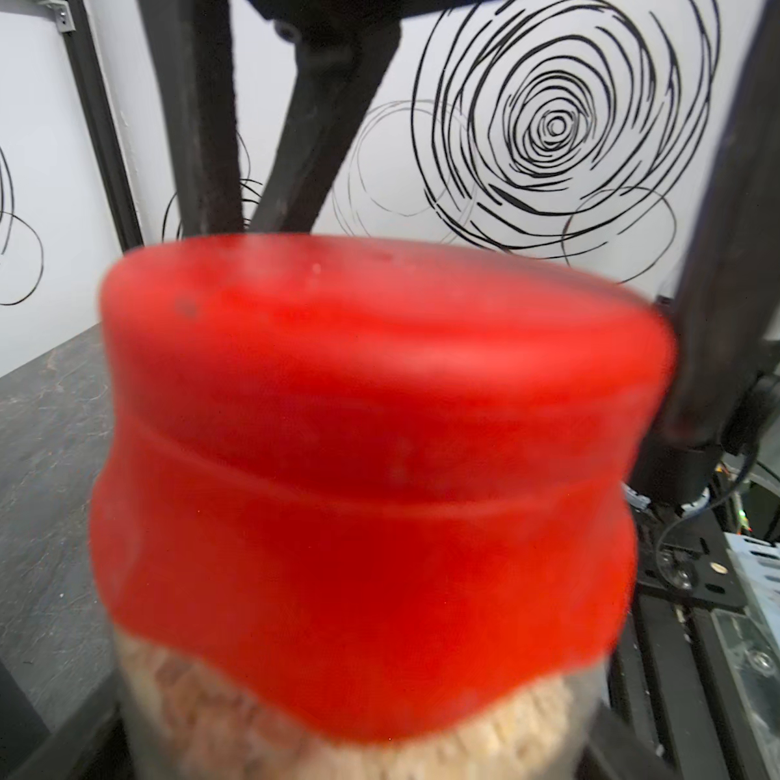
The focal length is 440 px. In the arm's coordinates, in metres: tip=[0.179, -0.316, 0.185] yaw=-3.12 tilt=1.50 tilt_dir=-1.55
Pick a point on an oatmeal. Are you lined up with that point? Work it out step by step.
Oatmeal: at (202, 710)
Where the gripper would land if lowered vertically: below the picture
Error right in the picture ≈ -0.013 m
Error up in the picture ≈ -0.032 m, ignoring height (the point only appears above the landing spot because of the viewpoint)
Picture right, in the arm's axes = (cos(yaw), sin(yaw)) = (cos(-3.12), sin(-3.12)) = (-1.000, -0.022)
Picture up, in the arm's axes = (-sin(yaw), cos(yaw)) = (0.022, -1.000)
Move = error right * picture right + error up * picture up = -0.013 * (-1.000, -0.022) + (-0.032) * (0.022, -1.000) = (0.012, 0.032) m
Goal = tip + move = (0.179, -0.316) + (0.012, 0.032) = (0.191, -0.284) m
Length of the move = sqrt(0.012^2 + 0.032^2) = 0.034 m
Lined up (within 0.02 m)? 0.034 >= 0.02, so no
